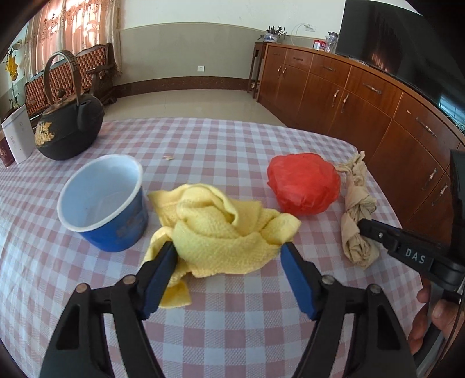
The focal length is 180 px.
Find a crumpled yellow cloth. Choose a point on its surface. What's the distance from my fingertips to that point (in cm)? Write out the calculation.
Where the fingertips would meet: pixel (226, 244), depth ≈ 13.1 cm
Crumpled yellow cloth: pixel (221, 232), depth ≈ 9.8 cm
Forward = object depth − fingertip depth = 9.8 − 13.1 = -3.3 cm
Right of the fingertips ≈ -0.3 cm
Down from the fingertips ≈ -1.6 cm
Distance = √(forward² + right² + down²) = √((-3.3)² + (-0.3)² + (-1.6)²) = 3.7 cm
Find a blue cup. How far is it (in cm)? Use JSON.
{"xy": [101, 203], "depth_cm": 16.3}
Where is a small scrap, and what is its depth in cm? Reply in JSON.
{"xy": [168, 158], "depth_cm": 22.3}
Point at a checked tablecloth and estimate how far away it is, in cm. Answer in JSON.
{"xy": [232, 320], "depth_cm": 10.7}
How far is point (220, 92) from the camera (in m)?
2.021
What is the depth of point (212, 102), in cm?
172.1
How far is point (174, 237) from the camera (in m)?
0.103
